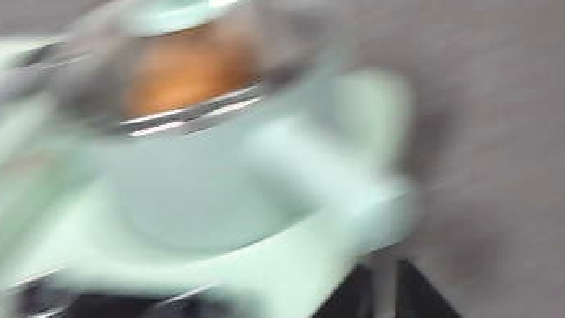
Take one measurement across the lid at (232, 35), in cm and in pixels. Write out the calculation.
Real size ≈ 15.0 cm
Edges: (52, 54), (331, 26)
Apparent size = √((331 - 52)² + (54 - 26)²) = 280 px
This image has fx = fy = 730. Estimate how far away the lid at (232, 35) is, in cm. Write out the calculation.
Depth = focal length × real size / apparent size = 730 × 15.0 / 280 = 39.1 cm
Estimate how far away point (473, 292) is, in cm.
40.3
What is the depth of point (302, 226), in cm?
38.7
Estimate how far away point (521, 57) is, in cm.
57.8
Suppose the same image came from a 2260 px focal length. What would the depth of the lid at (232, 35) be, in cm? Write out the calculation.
Depth = focal length × real size / apparent size = 2260 × 15.0 / 280 = 121.1 cm
